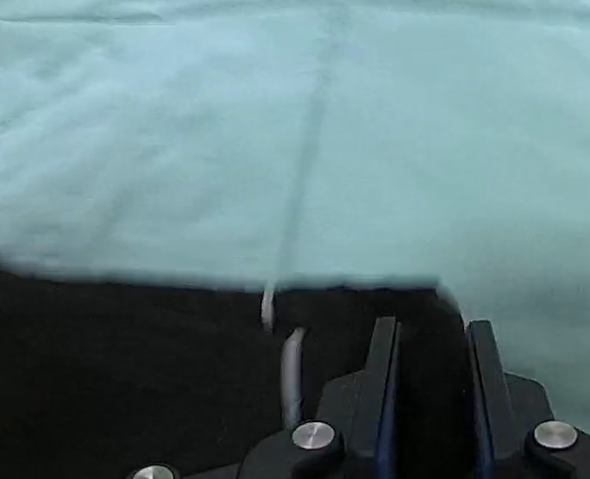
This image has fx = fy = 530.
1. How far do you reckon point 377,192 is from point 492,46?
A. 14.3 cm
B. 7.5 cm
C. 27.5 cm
A. 14.3 cm
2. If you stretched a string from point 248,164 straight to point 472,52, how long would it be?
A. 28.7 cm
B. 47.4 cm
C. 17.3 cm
C. 17.3 cm
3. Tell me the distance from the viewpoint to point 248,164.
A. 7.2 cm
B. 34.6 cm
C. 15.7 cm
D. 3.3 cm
B. 34.6 cm
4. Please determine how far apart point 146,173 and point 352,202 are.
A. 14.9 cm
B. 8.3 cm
A. 14.9 cm
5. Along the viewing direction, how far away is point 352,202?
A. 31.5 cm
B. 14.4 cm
A. 31.5 cm
